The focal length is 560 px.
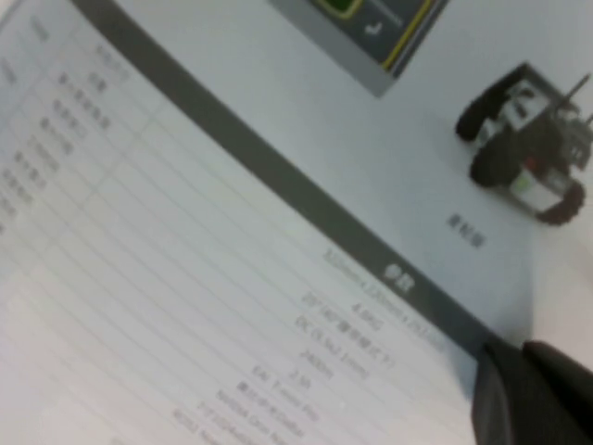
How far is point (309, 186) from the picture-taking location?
12.3 centimetres

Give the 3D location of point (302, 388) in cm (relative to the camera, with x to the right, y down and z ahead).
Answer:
(0.2, 3.5, 12.8)

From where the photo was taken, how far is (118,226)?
0.428 feet

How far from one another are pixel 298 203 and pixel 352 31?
3.8 cm

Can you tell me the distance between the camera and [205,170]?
0.412 feet

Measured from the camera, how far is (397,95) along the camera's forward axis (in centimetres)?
11.8

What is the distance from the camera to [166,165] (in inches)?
5.00

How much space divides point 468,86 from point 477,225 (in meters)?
0.03

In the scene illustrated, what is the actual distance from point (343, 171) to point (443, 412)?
0.189ft

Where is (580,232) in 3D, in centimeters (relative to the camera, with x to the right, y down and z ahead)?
(5.9, -0.1, 11.7)

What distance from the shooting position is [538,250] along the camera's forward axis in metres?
0.12

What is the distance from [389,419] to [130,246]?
0.07m

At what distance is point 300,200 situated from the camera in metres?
0.12

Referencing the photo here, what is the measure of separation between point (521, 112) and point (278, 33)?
0.05 m

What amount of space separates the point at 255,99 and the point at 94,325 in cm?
6.5

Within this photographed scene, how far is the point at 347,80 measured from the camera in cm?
11.9

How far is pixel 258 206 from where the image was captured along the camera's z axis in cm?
12.5

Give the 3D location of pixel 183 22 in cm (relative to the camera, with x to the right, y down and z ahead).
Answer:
(-2.4, -4.7, 12.5)
